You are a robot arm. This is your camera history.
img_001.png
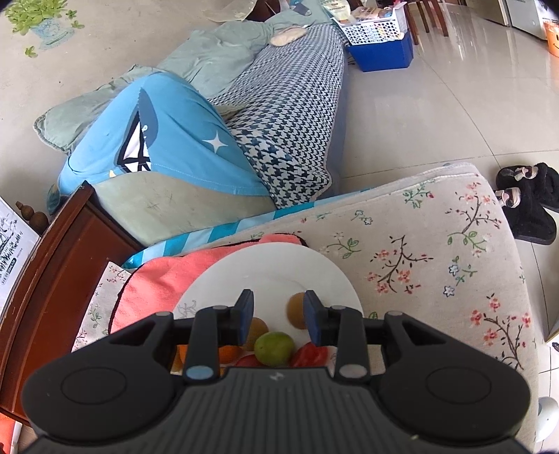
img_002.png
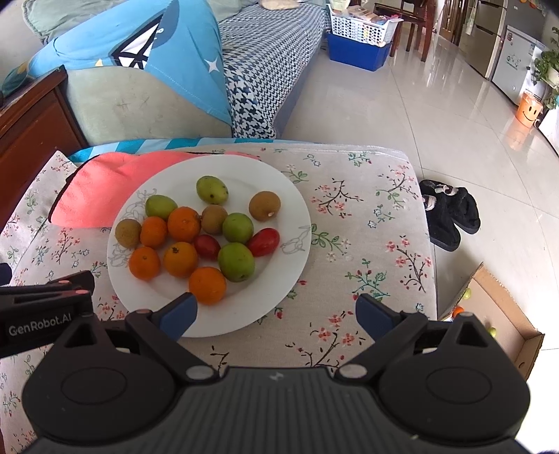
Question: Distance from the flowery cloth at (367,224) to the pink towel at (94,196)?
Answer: 12.9 inches

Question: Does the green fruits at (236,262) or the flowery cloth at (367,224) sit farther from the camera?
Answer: the flowery cloth

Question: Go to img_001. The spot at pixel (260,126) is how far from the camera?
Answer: 16.0 inches

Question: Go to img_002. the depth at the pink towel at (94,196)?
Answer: 10.6 inches

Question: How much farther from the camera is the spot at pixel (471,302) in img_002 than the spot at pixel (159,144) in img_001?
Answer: 8.3 inches

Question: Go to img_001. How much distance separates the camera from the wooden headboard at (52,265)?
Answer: 12.8 inches

